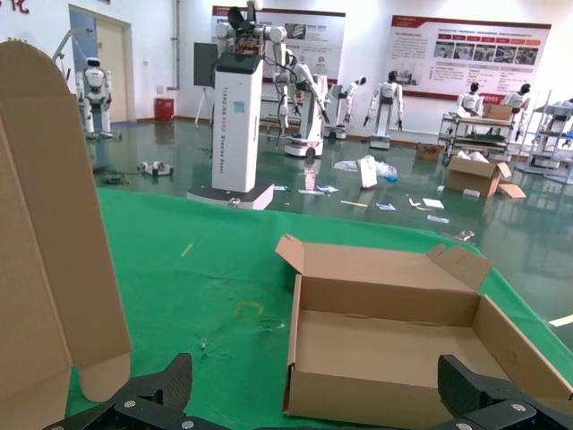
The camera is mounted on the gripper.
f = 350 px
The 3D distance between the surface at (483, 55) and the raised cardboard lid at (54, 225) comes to 6345 millimeters.
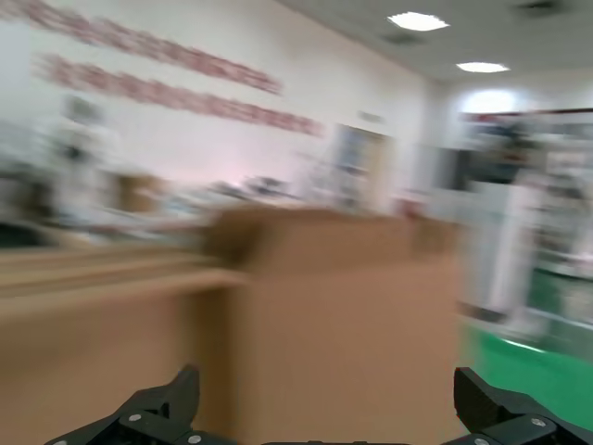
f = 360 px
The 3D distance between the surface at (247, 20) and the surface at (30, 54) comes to 2353 millimeters.
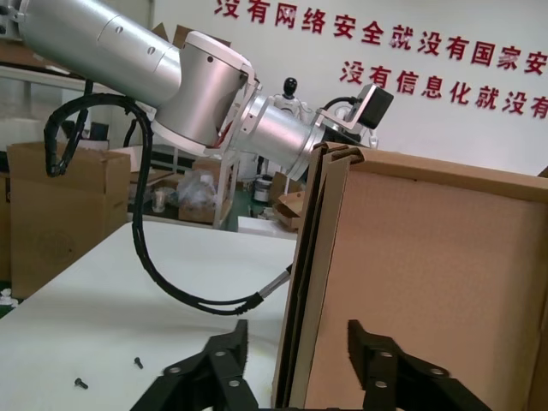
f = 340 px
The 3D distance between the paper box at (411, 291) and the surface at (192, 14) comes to 4579 millimeters.
